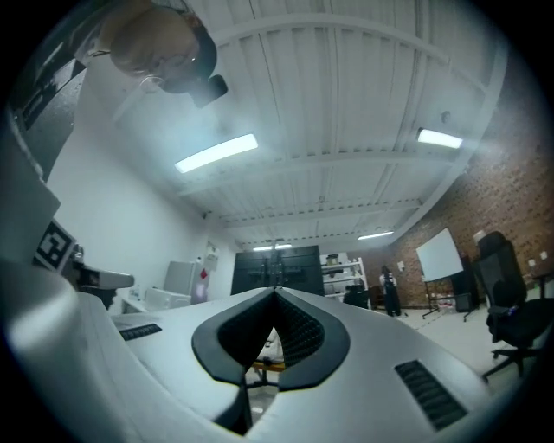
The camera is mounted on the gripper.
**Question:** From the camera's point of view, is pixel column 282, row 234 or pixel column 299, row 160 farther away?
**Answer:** Of pixel column 299, row 160 and pixel column 282, row 234, the more distant from the viewpoint is pixel column 282, row 234.

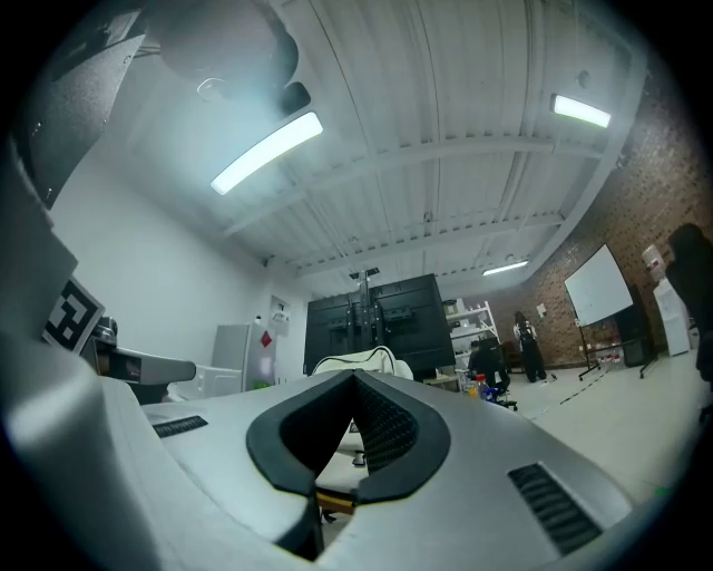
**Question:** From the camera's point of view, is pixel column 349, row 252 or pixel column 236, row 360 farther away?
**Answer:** Of pixel column 236, row 360 and pixel column 349, row 252, the more distant from the viewpoint is pixel column 349, row 252.

